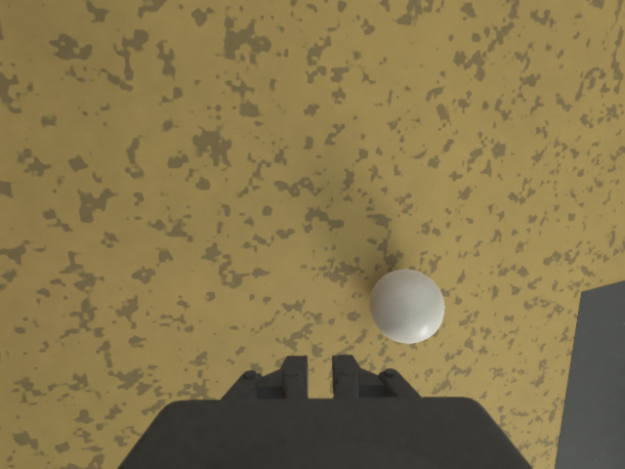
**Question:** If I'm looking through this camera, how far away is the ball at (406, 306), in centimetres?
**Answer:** 20.0 centimetres.

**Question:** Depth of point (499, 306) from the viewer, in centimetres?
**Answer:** Roughly 27.2 centimetres.

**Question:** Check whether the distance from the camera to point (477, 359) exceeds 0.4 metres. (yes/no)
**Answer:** no

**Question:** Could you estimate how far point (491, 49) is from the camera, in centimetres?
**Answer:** That's 21.4 centimetres.

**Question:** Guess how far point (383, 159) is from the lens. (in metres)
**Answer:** I'd estimate 0.214 metres.

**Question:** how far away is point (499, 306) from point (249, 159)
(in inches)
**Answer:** Around 8.2 inches.

